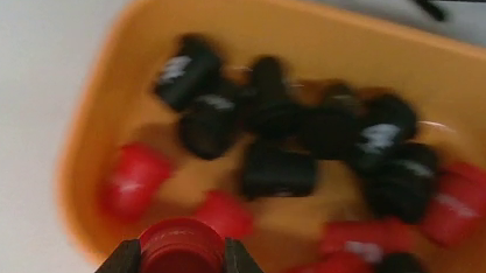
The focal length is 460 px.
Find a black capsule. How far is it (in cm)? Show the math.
Pixel: (190, 71)
Edges: (170, 106), (208, 44)
Apparent size = sqrt((208 - 170)^2 + (106 - 44)^2) = 73 px
True size: about 4.2 cm
Depth = focal length * true size / apparent size = 460 * 4.2 / 73 = 26.5 cm
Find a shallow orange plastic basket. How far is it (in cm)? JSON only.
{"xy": [483, 103], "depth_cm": 25.3}
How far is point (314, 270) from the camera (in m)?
0.244
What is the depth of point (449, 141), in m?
0.281
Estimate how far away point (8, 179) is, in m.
0.290
